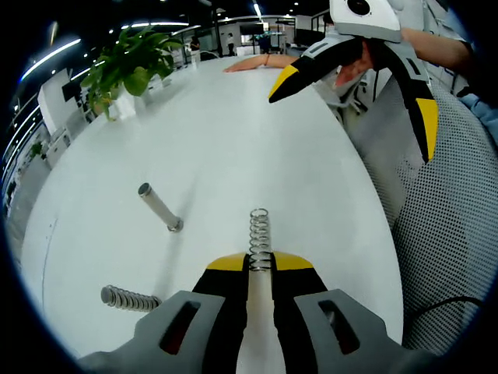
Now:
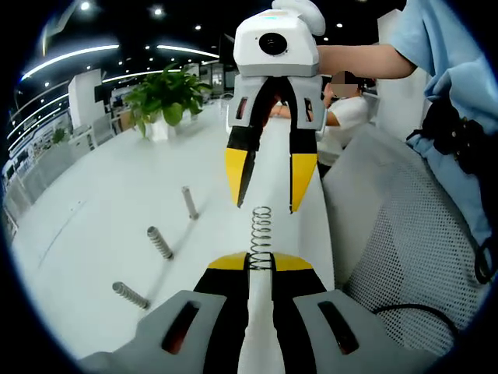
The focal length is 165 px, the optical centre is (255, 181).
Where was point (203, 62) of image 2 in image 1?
[173, 33]
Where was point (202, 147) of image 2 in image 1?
[177, 112]
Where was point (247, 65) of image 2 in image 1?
moved
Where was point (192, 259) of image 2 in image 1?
hidden
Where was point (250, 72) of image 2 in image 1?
moved
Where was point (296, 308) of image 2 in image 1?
on the gripper
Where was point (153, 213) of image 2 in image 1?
[120, 226]
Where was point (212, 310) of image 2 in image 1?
on the gripper
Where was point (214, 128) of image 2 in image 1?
[191, 89]
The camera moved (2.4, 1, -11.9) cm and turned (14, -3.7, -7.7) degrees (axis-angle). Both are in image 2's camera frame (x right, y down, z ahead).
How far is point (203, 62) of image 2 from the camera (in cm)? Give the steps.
In image 1: (173, 33)
Lens distortion: too large to triangulate
Estimated depth ≈ 465.3 cm
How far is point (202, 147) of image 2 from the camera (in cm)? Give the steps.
In image 1: (177, 112)
Lens distortion: too large to triangulate
Estimated depth ≈ 50.2 cm
